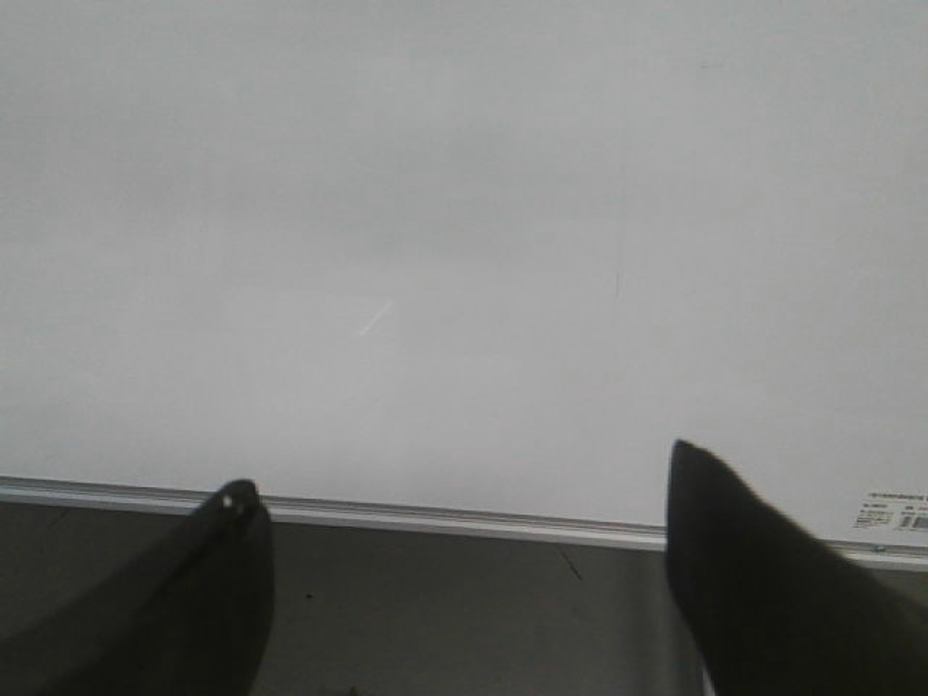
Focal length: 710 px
Q1. How far ahead of your fingertips is the small printed label, counting only the way the gripper faces in cm? Format: JSON
A1. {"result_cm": 23.5}

Q2. Where does the small printed label sit, left or right, with respect to the gripper? Format: JSON
A2. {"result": "right"}

